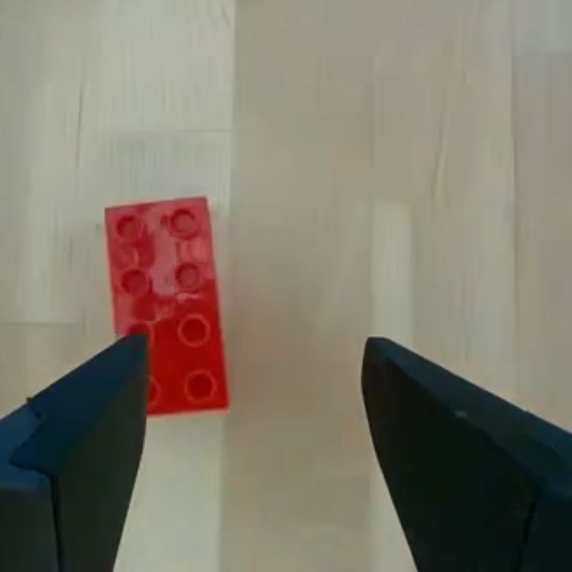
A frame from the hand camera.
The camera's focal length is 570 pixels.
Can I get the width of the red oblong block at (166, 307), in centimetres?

3.1 cm or so.

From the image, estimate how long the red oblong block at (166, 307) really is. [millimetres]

About 63 mm.

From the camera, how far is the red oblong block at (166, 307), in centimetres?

I'd estimate 16.8 cm.

